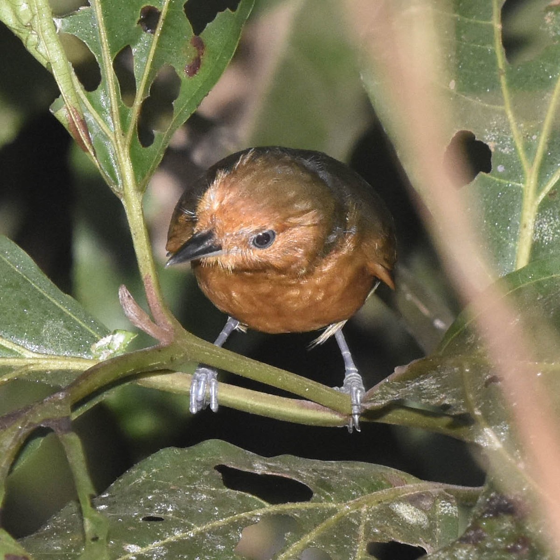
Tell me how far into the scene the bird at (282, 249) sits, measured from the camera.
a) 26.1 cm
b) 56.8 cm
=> a
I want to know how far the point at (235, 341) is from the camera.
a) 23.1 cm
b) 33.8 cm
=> b
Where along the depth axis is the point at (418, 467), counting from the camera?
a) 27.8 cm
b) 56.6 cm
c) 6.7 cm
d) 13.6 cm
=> a
